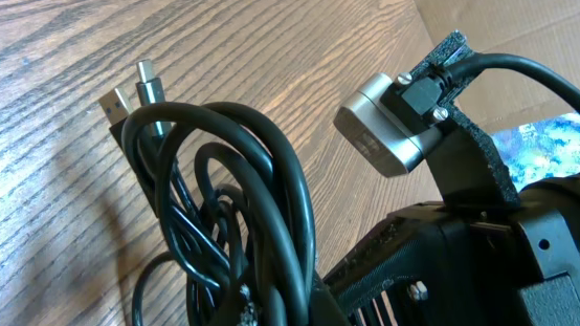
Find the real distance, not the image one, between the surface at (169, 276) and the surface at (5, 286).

roughly 7.6 cm

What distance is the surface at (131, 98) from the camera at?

roughly 20.6 cm

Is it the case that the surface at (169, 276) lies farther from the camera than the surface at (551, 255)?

yes

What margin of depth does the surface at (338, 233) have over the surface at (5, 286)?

roughly 19.4 cm

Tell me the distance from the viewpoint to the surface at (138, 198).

roughly 19.5 cm

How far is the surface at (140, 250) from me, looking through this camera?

roughly 18.9 cm

